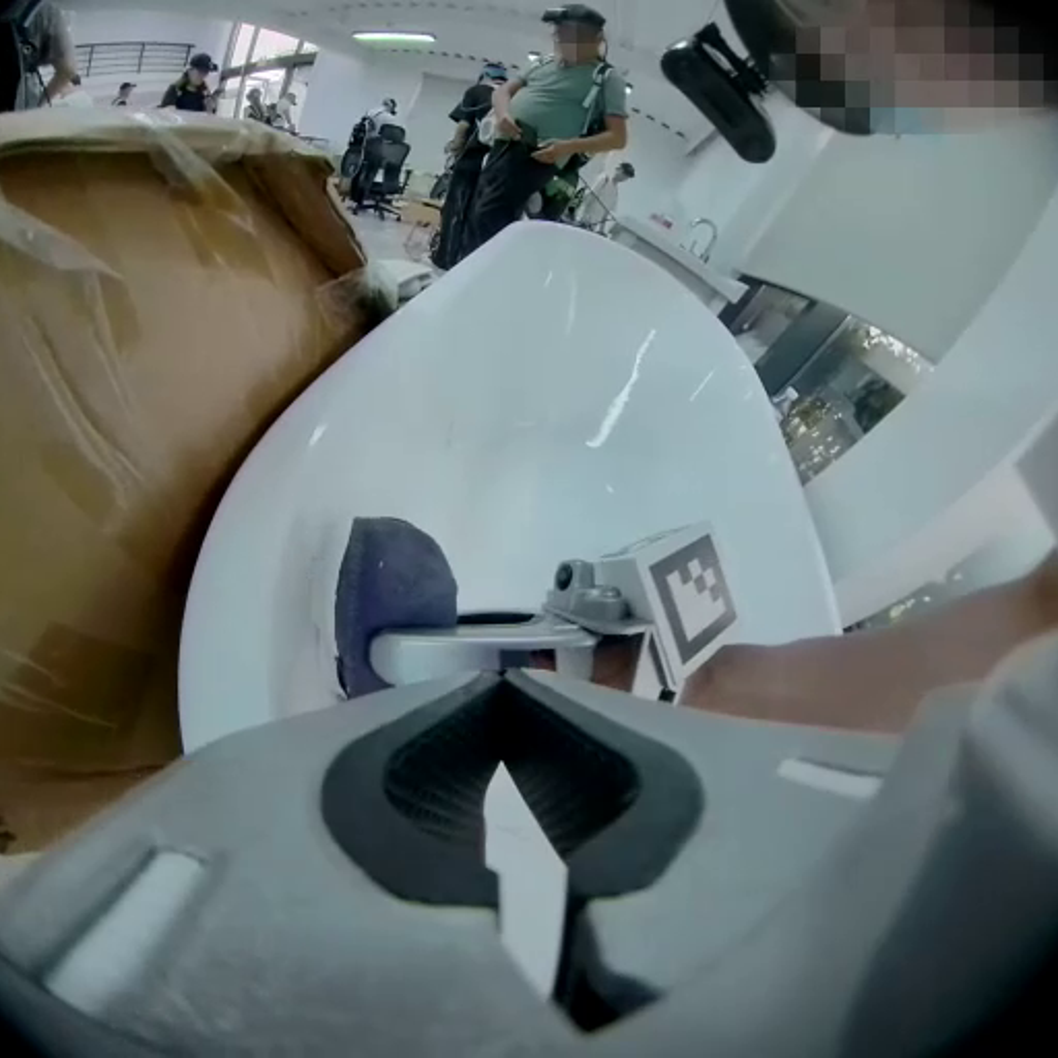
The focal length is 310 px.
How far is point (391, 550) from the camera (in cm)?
15.6
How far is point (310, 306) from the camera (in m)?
0.17
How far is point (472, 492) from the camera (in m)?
0.69
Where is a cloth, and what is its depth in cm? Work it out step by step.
Location: (391, 589)
Opposite edges: (335, 607), (455, 607)
Size in pixels = 455 - 335 = 120 px
Physical size ≈ 6.2 cm
Distance = focal length · physical size / size in pixels = 310 · 6.2 / 120 = 16.0 cm
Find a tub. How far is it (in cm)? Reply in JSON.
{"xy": [525, 416], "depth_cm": 84.9}
